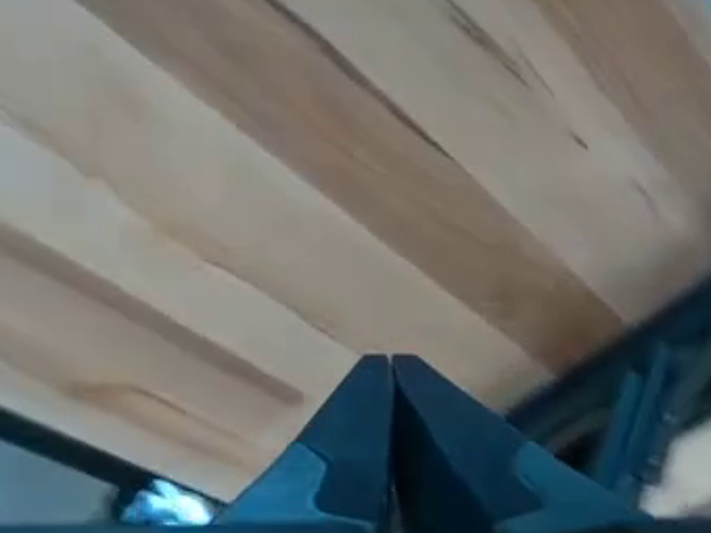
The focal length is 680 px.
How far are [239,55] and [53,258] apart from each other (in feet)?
0.367

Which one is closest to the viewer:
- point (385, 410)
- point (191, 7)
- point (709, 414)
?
point (385, 410)

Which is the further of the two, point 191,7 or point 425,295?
point 425,295

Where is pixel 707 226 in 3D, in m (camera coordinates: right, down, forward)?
(0.152, -0.017, 0.298)

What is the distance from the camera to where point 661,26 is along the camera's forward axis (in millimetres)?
238

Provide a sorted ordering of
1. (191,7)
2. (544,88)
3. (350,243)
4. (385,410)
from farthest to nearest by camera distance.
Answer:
(350,243) > (544,88) > (191,7) > (385,410)

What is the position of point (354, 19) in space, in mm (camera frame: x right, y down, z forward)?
(-1, -81, 222)

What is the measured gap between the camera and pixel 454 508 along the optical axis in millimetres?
69

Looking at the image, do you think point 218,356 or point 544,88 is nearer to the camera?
point 544,88

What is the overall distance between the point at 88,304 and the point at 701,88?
0.254 metres

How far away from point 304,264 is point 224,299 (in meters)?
0.038

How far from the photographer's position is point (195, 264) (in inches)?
10.83

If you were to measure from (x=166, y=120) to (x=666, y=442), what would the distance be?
0.834 ft

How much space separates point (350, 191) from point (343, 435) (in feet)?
0.636

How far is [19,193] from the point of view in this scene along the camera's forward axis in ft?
0.805

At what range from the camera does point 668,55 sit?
0.804 ft

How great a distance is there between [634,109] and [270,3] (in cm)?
14.0

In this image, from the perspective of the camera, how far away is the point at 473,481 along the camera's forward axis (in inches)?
2.61

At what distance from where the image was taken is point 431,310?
0.308 meters

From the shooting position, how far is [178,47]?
0.722ft

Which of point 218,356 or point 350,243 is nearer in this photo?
point 350,243

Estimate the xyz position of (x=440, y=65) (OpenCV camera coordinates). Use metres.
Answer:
(0.029, -0.069, 0.236)

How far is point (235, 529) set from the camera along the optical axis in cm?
3.6
